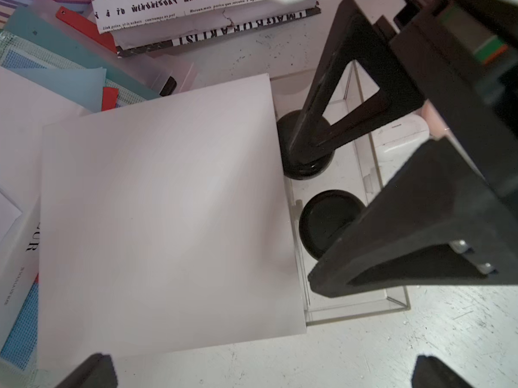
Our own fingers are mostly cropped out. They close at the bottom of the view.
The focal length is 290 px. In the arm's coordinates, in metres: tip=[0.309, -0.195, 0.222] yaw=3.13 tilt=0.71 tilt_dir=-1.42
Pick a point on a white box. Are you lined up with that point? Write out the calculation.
White box: pixel (166, 206)
Where the gripper would land if lowered straight down: (292, 335)
Gap right in the image ≈ -0.080 m
Gap up in the image ≈ 0.071 m
Image right, in the arm's axes = (cos(yaw), sin(yaw)) = (cos(3.13), sin(3.13)) = (-1.000, 0.012)
Image up, in the arm's axes = (-sin(yaw), cos(yaw)) = (-0.012, -1.000)
Move = gap right × image right + gap up × image up = -0.080 × (-1.000, 0.012) + 0.071 × (-0.012, -1.000) = (0.079, -0.072) m
New position = tip + move = (0.309, -0.195) + (0.079, -0.072) = (0.388, -0.267) m
Distance to move = √(0.079² + (-0.072)²) = 0.107 m
Lined up (within 0.02 m)? 0.107 ≥ 0.02, so no
